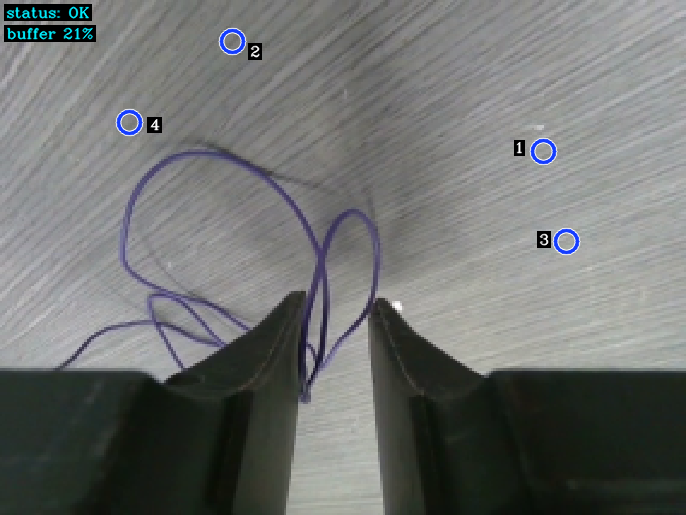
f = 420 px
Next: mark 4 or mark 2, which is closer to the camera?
Mark 2.
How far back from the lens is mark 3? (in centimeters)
Approximately 13.2 cm.
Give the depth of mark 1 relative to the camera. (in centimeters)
Approximately 11.5 cm.
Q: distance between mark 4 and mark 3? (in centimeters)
Approximately 14.5 cm.
